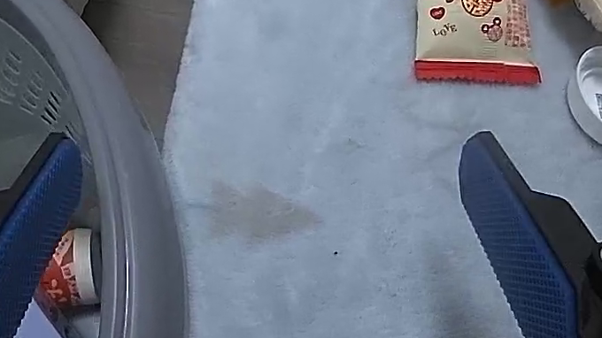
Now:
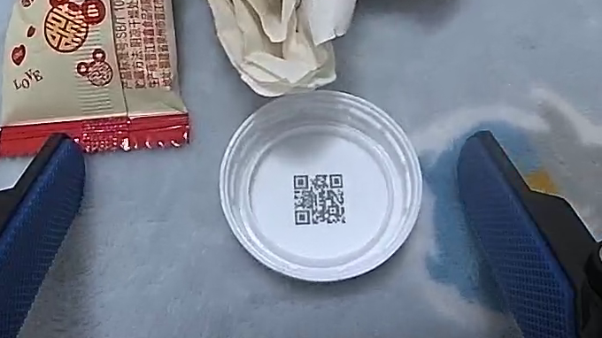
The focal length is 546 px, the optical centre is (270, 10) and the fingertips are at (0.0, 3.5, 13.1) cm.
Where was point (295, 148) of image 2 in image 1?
[595, 79]
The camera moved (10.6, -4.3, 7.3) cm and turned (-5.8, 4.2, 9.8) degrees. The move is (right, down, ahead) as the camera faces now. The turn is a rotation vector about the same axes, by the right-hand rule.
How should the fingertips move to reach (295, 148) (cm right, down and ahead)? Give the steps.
Same point in image 1: (595, 79)
Lens distortion: too large to triangulate
Depth: about 11.6 cm
Right of the camera = (x - centre x) * depth / focal length = (295 - 270) * 11.6 / 546 = 0.5 cm
Down from the camera = (y - centre y) * depth / focal length = (148 - 10) * 11.6 / 546 = 2.9 cm
Offset = (right, down, depth) - fingertips = (0.5, 2.9, 11.6) - (0.0, 3.5, 13.1) = (0.5, -0.6, -1.5) cm
Between the fingers? yes
